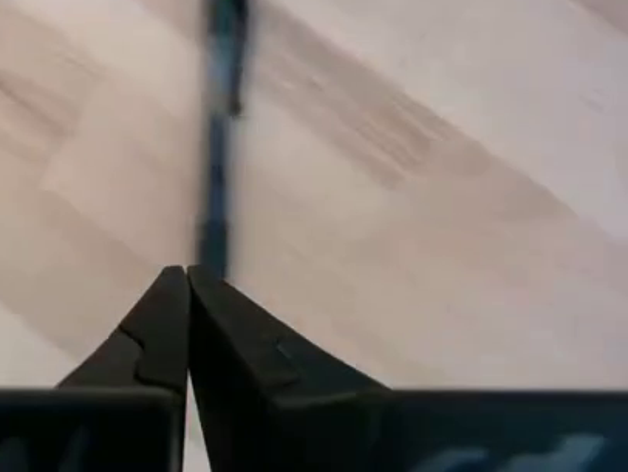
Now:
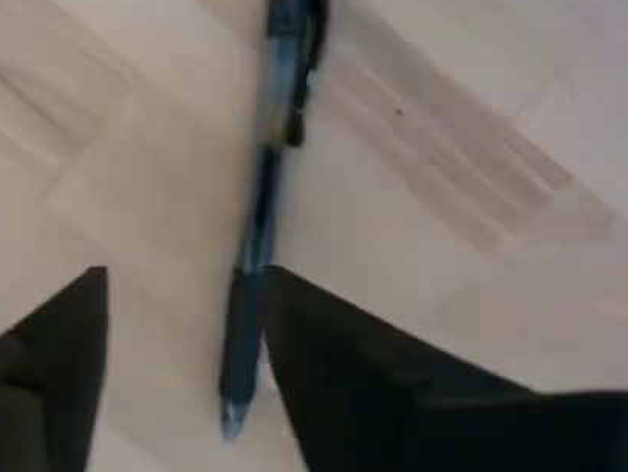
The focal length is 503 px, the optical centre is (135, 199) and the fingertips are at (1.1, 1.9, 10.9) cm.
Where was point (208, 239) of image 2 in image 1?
[174, 201]
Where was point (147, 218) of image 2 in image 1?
[124, 188]
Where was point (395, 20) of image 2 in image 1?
[301, 15]
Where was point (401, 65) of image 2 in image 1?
[311, 48]
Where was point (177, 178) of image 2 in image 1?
[145, 155]
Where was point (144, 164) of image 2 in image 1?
[118, 144]
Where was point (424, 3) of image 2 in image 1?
[322, 1]
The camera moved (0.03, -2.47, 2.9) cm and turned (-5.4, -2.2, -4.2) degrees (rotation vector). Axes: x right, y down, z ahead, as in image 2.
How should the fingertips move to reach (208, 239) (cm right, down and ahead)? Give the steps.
In image 1: (174, 201)
Lens distortion: small
With the camera's turn undone = (174, 201) rotated by (5.4, 2.2, 4.2) degrees = (195, 157)
Shift in y = 157 - 239 = -82 px
Pixels from centre = 157 - 199 = -42 px
Depth = (focal length × move down - pixels from centre × move ahead) / shift = (503 × (-2.47) - (-42) × 2.9) / (-82) = (-1242.41 - (-121.8)) / (-82) = -1120.61 / (-82) = 13.7 cm
Right of the camera = (x - centre x) × depth / focal length = (208 - 135) × 13.7 / 503 = 2.0 cm
Down from the camera = (y - centre y) × depth / focal length = (239 - 199) × 13.7 / 503 = 1.1 cm
From the fingertips = (right, down, depth) - fingertips = (2.0, 1.1, 13.7) - (1.1, 1.9, 10.9) = (0.9, -0.8, 2.8) cm
Is that point where the fingertips would close? no
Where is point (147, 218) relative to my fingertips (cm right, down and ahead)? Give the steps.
In image 1: (124, 188)
Lens distortion: small
With the camera's turn undone = (124, 188) rotated by (5.4, 2.2, 4.2) degrees = (146, 140)
Shift in y = 140 - 218 = -78 px
Pixels from centre = 140 - 199 = -59 px
Depth = (focal length × move down - pixels from centre × move ahead) / shift = (503 × (-2.47) - (-59) × 2.9) / (-78) = (-1242.41 - (-171.1)) / (-78) = -1071.31 / (-78) = 13.7 cm
Right of the camera = (x - centre x) × depth / focal length = (147 - 135) × 13.7 / 503 = 0.3 cm
Down from the camera = (y - centre y) × depth / focal length = (218 - 199) × 13.7 / 503 = 0.5 cm
From the fingertips = (right, down, depth) - fingertips = (0.3, 0.5, 13.7) - (1.1, 1.9, 10.9) = (-0.8, -1.4, 2.8) cm
Is that point where the fingertips would close? no
